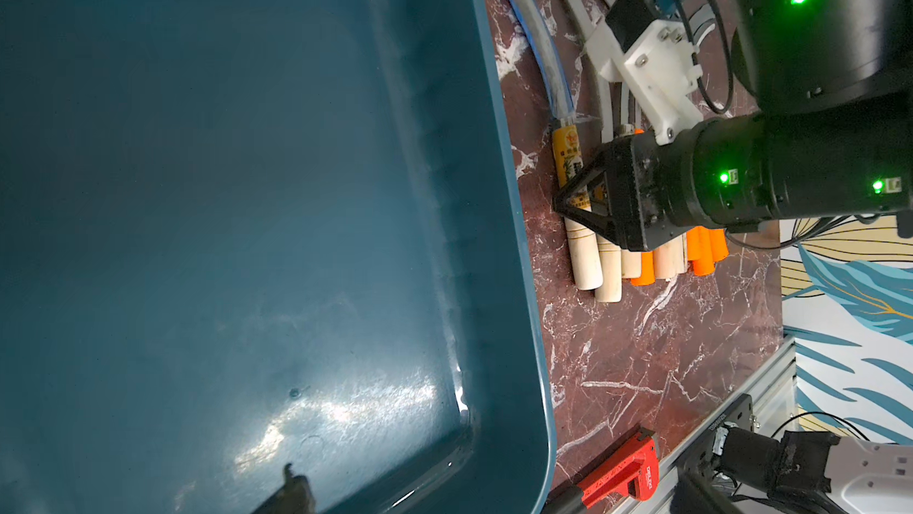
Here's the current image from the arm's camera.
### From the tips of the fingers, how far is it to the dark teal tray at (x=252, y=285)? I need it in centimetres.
16.1 cm

